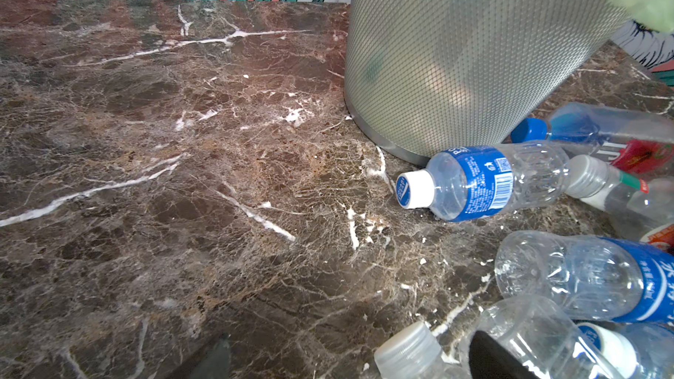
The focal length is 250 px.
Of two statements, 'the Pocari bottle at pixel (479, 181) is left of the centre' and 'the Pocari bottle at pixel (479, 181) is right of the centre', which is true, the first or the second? The second
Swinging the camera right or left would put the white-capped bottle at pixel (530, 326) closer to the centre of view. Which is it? Right
